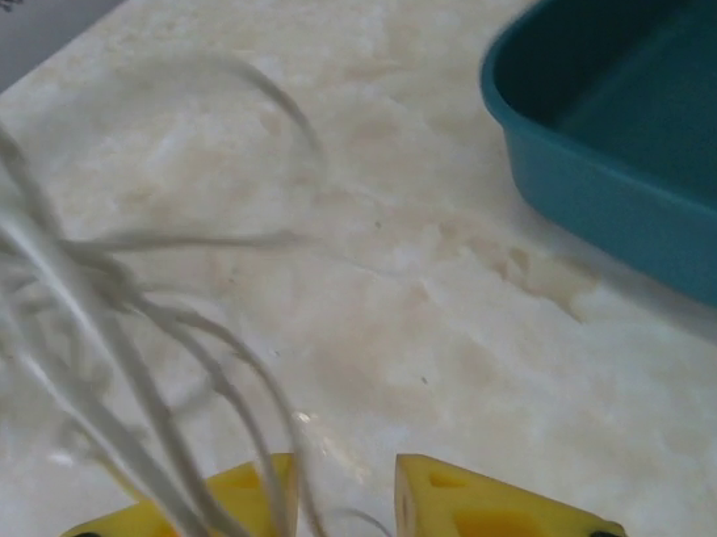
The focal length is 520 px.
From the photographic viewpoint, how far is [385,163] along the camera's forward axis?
29.0cm

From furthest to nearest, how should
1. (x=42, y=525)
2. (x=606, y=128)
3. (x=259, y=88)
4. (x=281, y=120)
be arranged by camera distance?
1. (x=259, y=88)
2. (x=281, y=120)
3. (x=606, y=128)
4. (x=42, y=525)

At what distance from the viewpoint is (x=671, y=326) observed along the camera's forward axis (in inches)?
7.85

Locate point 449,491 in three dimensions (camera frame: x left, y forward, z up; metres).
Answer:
(-0.013, 0.074, -0.033)

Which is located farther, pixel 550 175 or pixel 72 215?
pixel 72 215

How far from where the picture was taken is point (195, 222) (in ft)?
0.999

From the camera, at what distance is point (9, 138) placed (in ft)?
1.377

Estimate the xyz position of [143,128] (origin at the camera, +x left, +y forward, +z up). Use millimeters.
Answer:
(158, 378, 104)

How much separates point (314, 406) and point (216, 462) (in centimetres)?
4.8

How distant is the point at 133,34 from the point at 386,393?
1.413 ft

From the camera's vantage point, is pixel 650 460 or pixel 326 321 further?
pixel 326 321

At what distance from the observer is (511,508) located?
2.78 inches

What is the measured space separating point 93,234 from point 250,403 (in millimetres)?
174

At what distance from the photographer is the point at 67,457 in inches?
9.25

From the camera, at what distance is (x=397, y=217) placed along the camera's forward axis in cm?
26.6

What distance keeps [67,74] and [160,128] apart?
0.170 metres

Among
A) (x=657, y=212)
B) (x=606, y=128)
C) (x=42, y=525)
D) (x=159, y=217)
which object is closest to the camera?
(x=657, y=212)

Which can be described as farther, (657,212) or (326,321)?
(326,321)

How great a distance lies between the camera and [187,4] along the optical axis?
47.6 cm

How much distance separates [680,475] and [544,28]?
0.186 metres

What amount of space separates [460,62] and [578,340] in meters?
0.196

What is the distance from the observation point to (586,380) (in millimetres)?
196

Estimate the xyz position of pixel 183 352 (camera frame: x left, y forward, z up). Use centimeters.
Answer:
(8.7, 25.2, -4.2)
